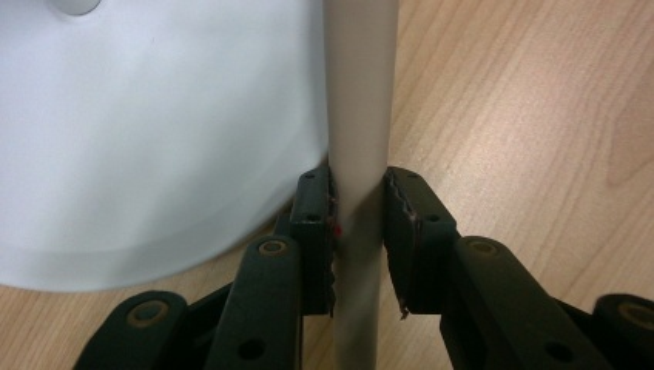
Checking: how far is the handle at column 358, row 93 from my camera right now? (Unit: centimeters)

7.8

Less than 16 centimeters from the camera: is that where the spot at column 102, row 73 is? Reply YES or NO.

YES

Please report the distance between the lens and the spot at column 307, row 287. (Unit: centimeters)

7.8

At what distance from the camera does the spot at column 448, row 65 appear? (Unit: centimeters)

12.3

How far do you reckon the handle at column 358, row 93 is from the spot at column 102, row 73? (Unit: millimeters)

96

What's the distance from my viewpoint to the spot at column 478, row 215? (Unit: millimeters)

121

